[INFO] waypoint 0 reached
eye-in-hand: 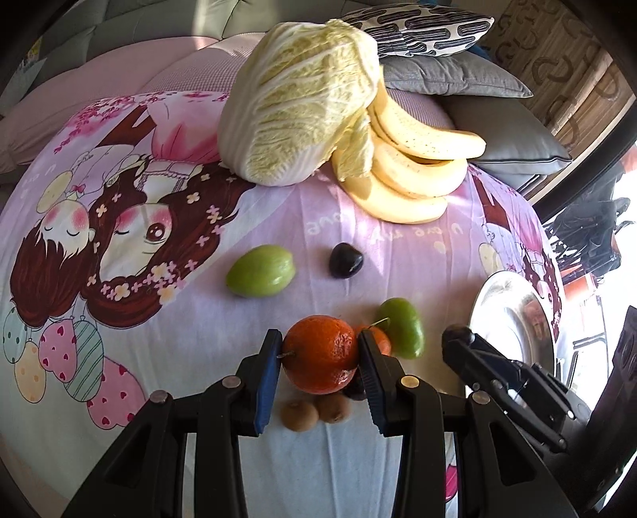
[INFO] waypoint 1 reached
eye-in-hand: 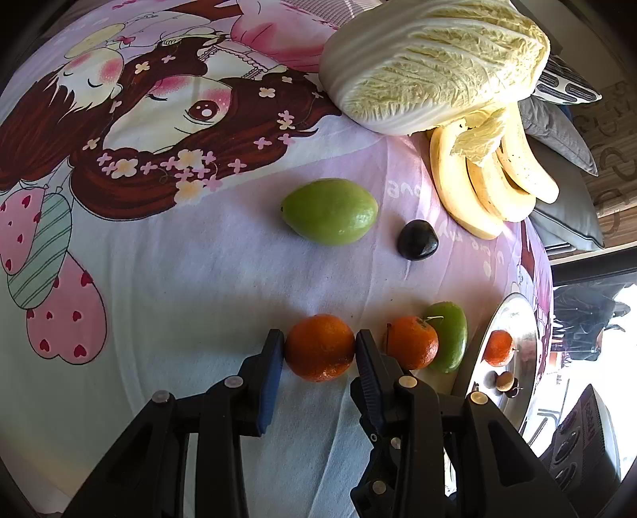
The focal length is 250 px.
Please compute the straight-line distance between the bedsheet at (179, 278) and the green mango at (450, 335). 6.9 inches
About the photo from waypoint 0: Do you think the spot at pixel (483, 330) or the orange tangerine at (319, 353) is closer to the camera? The orange tangerine at (319, 353)
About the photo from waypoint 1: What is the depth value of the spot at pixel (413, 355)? 5.4 inches
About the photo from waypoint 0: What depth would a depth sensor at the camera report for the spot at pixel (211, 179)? 8.8 inches
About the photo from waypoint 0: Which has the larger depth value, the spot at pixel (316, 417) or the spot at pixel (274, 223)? The spot at pixel (274, 223)
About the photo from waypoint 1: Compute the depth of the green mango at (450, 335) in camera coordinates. 6.0 inches
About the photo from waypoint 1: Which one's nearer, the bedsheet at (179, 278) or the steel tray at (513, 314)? The bedsheet
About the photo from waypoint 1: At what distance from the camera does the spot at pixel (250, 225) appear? 5.1 inches
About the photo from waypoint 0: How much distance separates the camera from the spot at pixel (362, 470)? 6.0 inches
